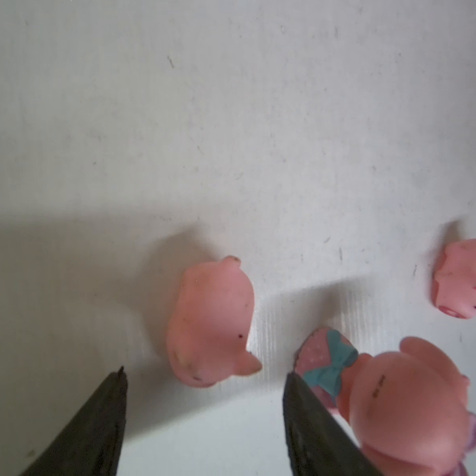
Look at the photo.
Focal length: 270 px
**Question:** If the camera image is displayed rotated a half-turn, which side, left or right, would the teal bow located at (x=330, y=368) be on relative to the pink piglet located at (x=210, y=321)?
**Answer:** left

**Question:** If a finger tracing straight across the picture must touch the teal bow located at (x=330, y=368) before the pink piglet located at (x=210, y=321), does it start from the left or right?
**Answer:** right

